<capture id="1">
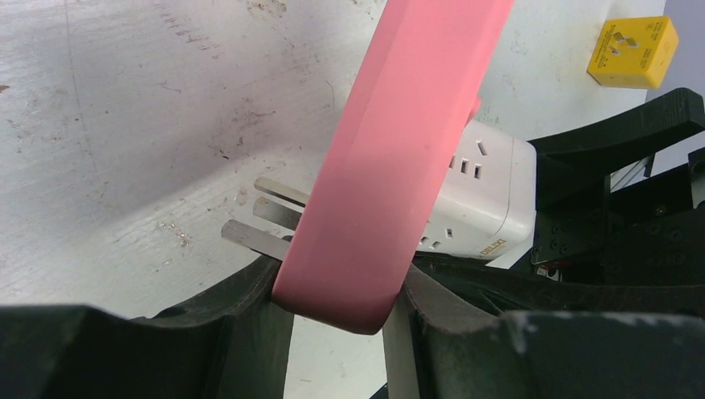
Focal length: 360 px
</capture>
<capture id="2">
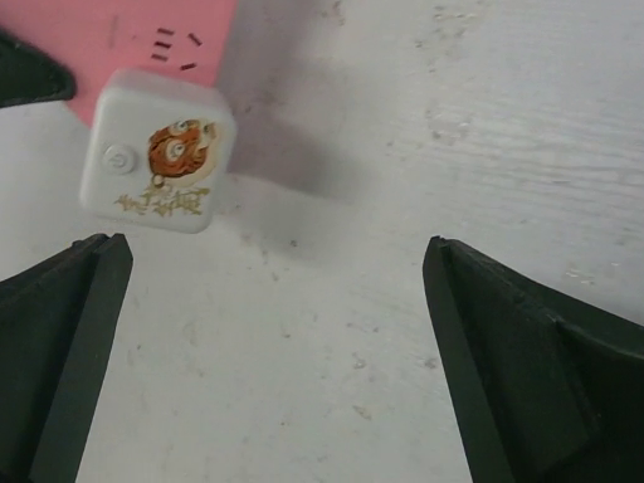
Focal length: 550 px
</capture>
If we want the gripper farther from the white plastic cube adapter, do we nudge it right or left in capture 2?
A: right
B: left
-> A
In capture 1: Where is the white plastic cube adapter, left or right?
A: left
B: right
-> B
